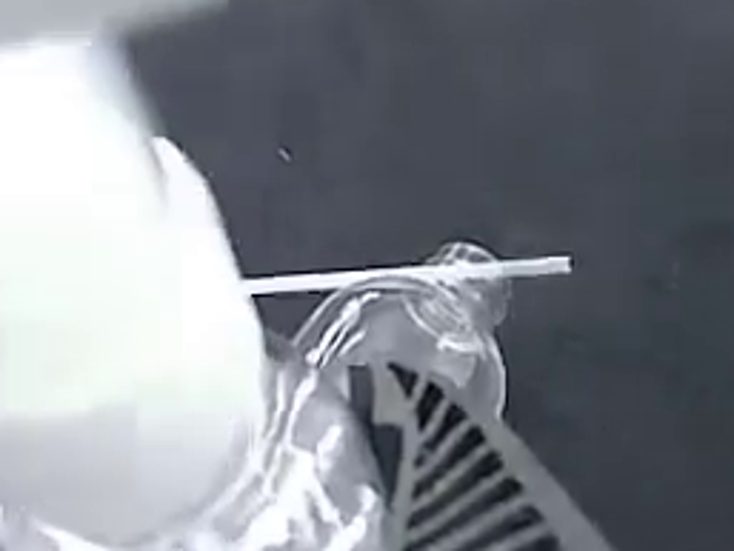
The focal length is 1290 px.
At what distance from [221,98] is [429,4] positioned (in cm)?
6.4

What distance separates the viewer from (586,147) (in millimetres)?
311

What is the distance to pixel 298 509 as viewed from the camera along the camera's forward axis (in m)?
0.116

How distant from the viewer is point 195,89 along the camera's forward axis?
1.012ft

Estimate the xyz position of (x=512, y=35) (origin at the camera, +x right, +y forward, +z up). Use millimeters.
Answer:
(37, 330, 61)

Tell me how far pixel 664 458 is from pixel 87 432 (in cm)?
18.8

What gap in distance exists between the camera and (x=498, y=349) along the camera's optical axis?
275 mm

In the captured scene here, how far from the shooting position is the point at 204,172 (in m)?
0.294

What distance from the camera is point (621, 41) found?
333 mm

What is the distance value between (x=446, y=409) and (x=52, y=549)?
3.7cm

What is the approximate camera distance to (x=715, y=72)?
1.080 feet

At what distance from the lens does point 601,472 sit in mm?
263

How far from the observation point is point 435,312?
26.7 cm

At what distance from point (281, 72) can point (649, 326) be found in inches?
4.12

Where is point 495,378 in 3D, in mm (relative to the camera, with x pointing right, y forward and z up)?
(26, 269, -20)

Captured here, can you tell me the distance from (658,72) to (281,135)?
9.6 cm

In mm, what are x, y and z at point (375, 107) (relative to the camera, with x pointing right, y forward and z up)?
(2, 313, 41)
